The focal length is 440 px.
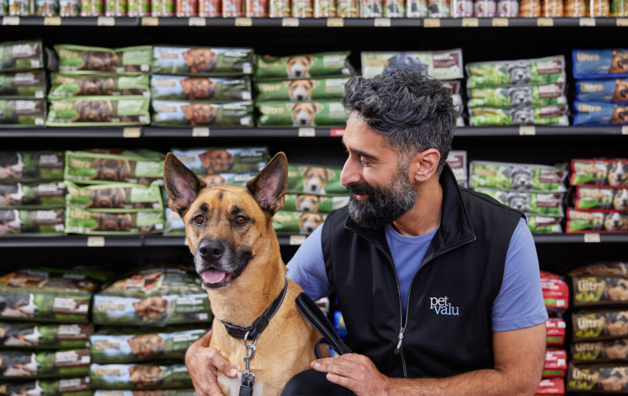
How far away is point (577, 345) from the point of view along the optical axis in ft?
8.22

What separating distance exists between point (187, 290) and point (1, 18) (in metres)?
1.80

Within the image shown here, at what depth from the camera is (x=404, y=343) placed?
1414mm

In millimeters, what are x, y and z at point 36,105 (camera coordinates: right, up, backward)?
(-1604, 537, -2521)

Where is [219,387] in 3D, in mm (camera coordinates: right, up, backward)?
(-293, -586, -1353)

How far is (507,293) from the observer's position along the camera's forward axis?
4.57 ft

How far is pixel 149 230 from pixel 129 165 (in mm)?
401

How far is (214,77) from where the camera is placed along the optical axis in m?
2.59

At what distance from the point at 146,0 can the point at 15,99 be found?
955 mm

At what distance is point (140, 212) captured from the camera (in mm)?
2545

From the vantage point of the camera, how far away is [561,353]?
2.51m

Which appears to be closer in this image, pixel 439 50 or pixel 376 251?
pixel 376 251

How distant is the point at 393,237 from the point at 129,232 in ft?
5.50

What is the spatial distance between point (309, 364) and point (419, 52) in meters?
1.96

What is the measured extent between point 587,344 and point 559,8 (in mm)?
1924

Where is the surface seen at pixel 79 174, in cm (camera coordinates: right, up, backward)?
(-138, 14, -257)

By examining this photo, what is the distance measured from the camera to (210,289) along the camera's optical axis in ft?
4.65

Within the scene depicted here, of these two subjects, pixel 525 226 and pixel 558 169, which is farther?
pixel 558 169

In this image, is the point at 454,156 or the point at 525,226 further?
the point at 454,156

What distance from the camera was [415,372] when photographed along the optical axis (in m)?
1.45

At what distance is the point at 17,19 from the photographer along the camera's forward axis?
238 centimetres
